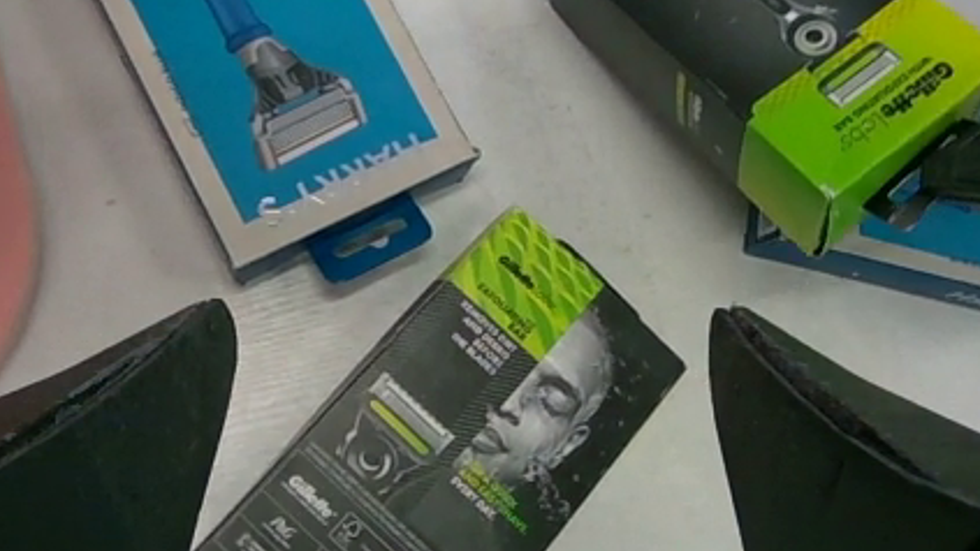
Q: Could you work out how far sideways the hand needs to shift to line up with the black-and-lime pack at 395,529?
a) right by 0.035m b) left by 0.035m
A: b
Q: how far is the black-and-lime pack at 395,529 in front of gripper along the direction its pointing
a) 0.132m b) 0.071m c) 0.248m d) 0.038m
A: d
